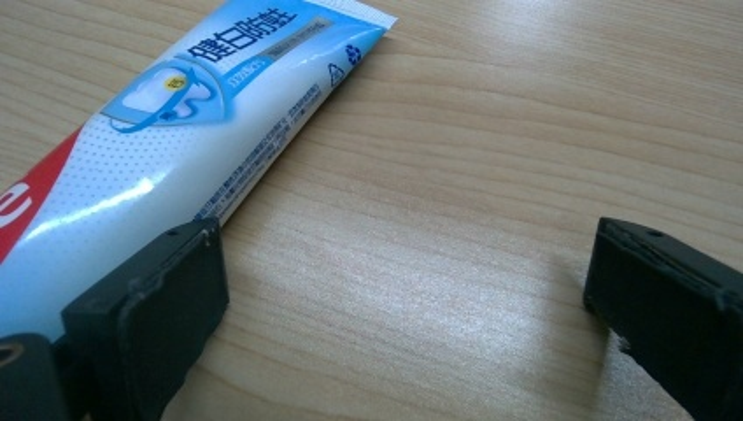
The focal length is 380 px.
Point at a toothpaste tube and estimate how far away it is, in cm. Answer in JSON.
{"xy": [158, 167], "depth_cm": 8.6}
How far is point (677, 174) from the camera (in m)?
0.115
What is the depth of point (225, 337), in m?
0.096
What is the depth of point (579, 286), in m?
0.101
